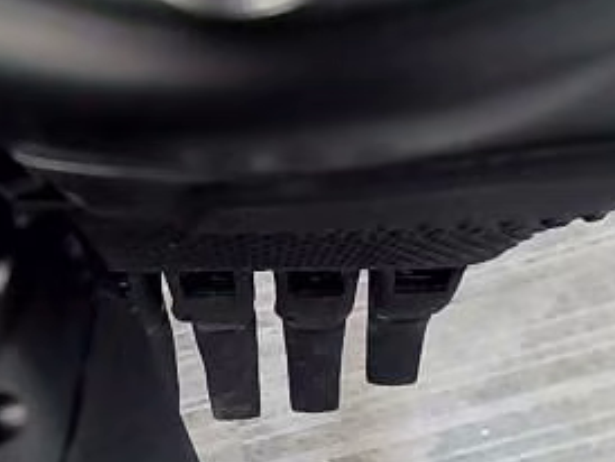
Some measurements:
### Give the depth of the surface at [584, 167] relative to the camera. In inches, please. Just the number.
2.7

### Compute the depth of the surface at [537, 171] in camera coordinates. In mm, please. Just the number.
68

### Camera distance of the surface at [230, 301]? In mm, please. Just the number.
119

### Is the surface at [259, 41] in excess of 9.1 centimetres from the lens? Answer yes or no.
No

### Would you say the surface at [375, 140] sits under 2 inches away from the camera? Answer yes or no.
No

